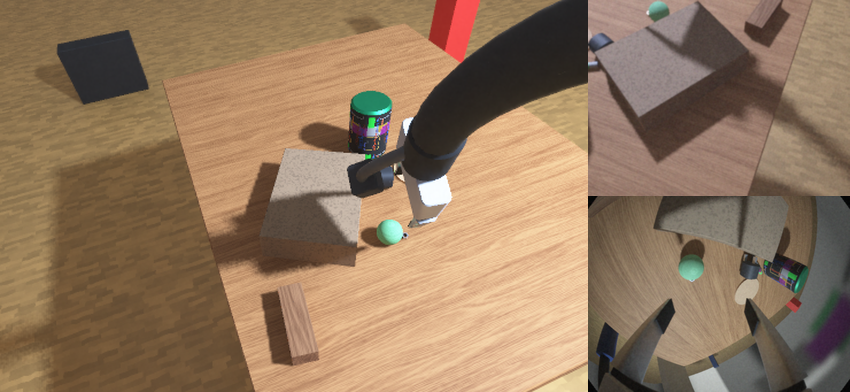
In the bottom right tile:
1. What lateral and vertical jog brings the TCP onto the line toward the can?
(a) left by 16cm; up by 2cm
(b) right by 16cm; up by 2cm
b
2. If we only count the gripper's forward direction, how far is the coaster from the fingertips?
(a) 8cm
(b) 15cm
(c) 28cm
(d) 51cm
b
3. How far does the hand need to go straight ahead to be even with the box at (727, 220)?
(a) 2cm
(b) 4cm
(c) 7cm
b
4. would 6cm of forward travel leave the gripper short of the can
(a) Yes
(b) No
a
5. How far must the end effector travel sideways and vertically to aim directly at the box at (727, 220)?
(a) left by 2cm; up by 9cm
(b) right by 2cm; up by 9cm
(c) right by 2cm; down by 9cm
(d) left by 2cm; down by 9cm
b
